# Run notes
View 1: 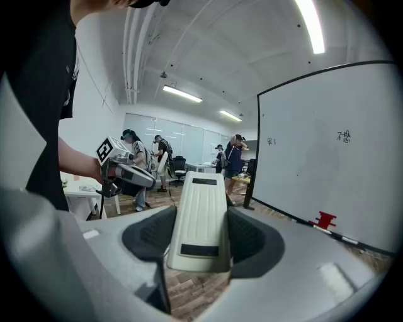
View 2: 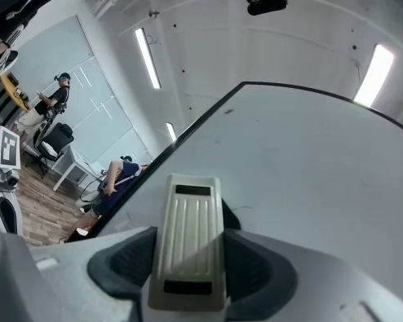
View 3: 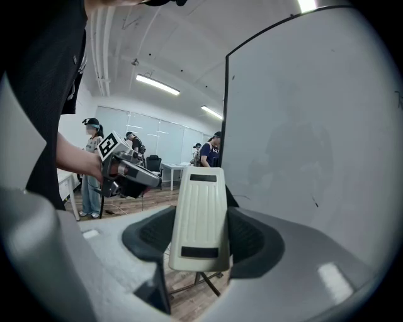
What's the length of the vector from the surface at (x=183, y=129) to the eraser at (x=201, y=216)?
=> Around 483.4 cm
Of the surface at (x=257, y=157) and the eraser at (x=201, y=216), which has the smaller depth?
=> The eraser at (x=201, y=216)
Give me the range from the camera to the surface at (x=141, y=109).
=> Around 315.7 cm
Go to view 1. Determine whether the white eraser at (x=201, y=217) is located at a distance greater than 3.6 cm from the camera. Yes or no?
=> Yes
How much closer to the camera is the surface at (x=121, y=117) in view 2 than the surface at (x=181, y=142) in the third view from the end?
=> 95.9 cm
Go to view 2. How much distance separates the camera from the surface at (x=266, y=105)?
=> Around 26.5 cm
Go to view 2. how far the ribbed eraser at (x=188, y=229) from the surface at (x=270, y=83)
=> Around 48.8 cm
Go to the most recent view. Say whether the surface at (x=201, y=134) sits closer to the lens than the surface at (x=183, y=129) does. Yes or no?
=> No
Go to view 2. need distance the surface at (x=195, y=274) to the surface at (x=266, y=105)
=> Around 32.7 cm
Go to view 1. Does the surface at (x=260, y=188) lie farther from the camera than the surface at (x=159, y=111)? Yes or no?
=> No
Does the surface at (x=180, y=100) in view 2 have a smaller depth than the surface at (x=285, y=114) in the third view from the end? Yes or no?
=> No
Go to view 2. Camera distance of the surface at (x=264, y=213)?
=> Around 12.2 cm
